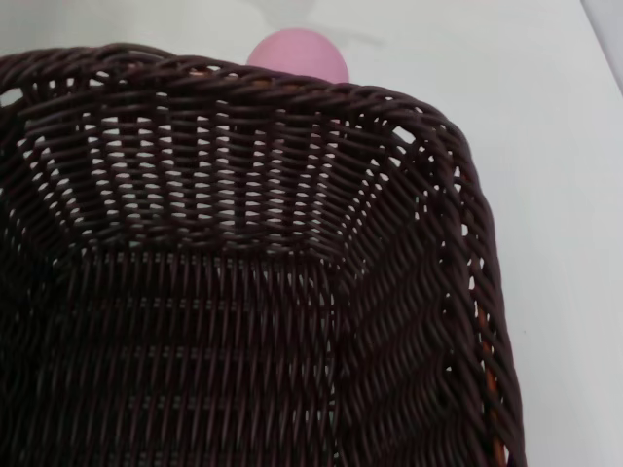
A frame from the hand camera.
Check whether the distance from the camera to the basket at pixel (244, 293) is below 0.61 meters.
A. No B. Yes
B
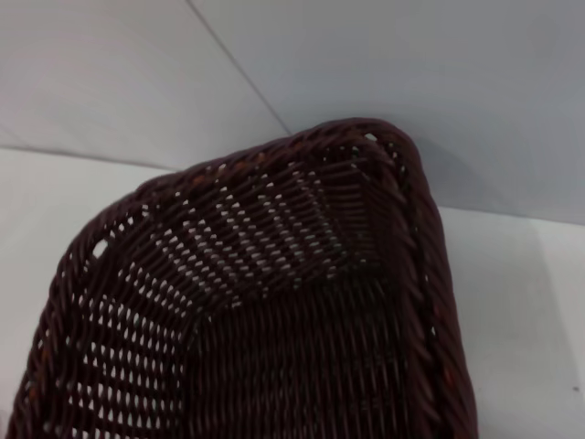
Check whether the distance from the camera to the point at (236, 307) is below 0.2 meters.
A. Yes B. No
B
